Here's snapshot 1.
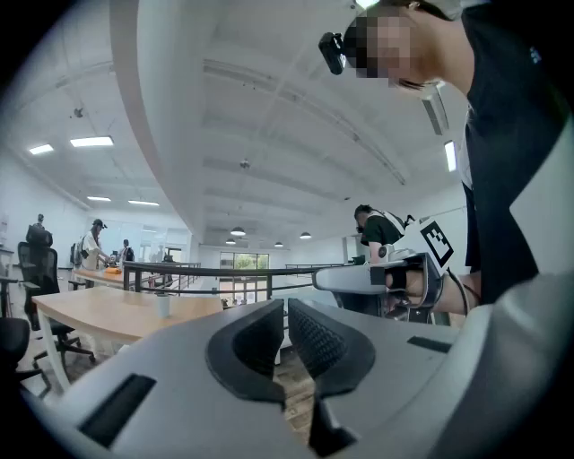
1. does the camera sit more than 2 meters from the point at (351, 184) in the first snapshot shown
yes
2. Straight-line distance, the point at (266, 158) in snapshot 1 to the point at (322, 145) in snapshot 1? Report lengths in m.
It comes to 1.42 meters.
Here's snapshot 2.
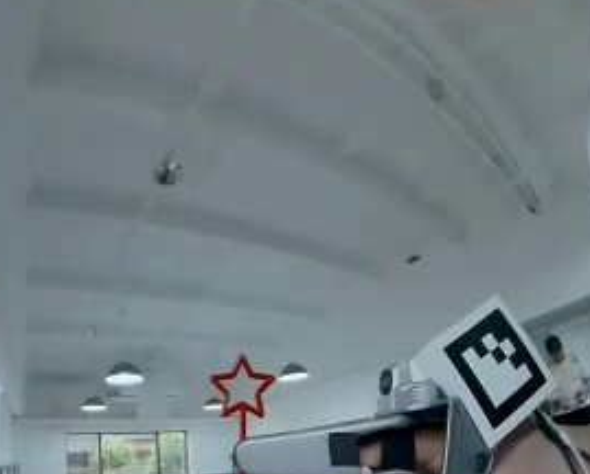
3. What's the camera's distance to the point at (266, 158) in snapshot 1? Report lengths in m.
3.25 meters.
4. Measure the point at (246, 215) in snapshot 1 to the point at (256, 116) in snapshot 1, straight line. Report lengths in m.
4.51 meters
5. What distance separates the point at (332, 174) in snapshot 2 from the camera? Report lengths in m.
About 3.94 meters.
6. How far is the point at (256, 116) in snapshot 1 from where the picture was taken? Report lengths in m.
Roughly 2.08 meters.
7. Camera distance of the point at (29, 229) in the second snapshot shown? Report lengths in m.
Around 3.01 meters.
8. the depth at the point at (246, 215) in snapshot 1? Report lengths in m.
It's 6.13 meters away.
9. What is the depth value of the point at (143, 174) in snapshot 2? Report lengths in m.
It's 3.15 meters away.
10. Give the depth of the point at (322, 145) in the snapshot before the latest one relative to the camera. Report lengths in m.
It's 2.82 meters away.
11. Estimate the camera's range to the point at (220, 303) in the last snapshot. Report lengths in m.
Somewhere near 5.34 meters.
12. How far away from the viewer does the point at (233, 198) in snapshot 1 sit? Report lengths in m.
Around 4.91 meters.
